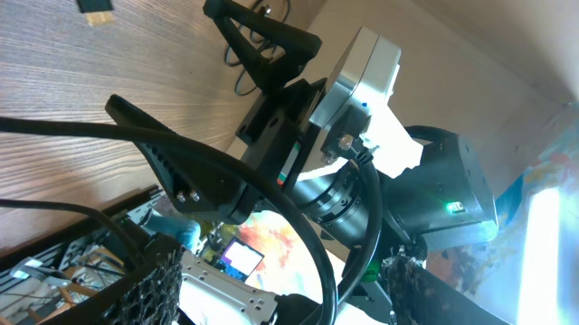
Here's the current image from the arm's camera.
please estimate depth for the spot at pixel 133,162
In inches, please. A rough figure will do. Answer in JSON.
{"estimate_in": 19}

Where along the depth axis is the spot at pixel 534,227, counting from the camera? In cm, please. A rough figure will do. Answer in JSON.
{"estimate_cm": 188}

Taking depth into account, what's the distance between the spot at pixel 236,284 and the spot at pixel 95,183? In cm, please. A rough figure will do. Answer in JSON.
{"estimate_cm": 27}

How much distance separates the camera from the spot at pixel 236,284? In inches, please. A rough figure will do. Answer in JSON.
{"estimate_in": 19}

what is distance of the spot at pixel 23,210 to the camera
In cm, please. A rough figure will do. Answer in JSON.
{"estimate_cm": 34}

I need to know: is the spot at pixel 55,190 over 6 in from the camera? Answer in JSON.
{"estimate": true}

